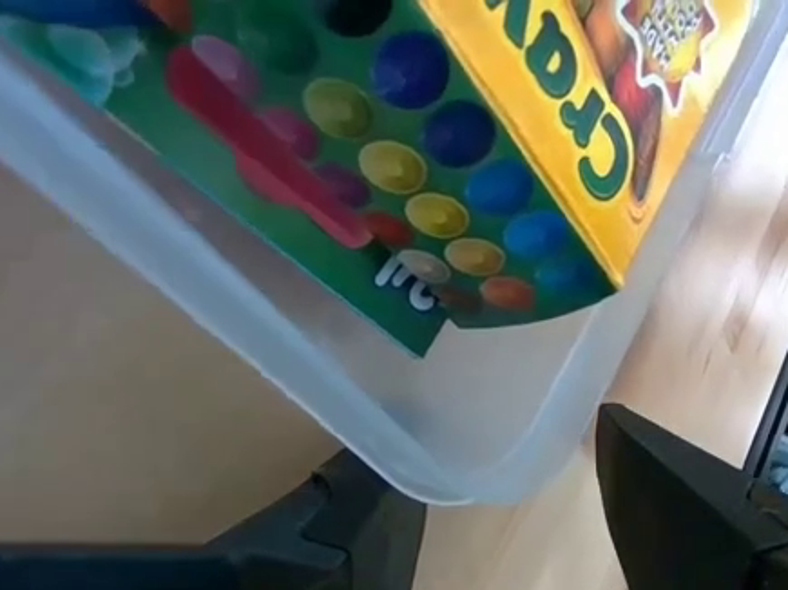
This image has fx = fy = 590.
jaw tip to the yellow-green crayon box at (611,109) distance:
5.8cm
